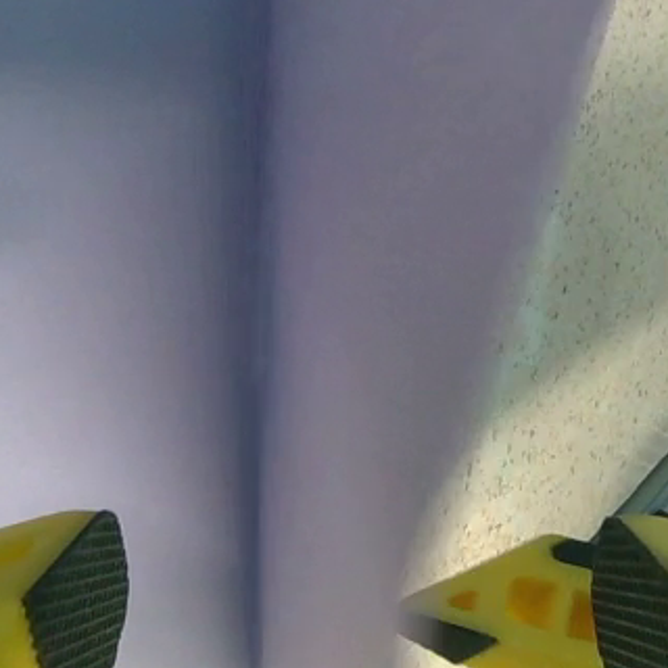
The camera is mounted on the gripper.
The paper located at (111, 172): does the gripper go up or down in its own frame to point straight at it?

up

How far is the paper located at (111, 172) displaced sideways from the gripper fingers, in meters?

left 0.043

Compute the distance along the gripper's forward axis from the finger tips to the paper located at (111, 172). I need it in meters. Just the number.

0.063

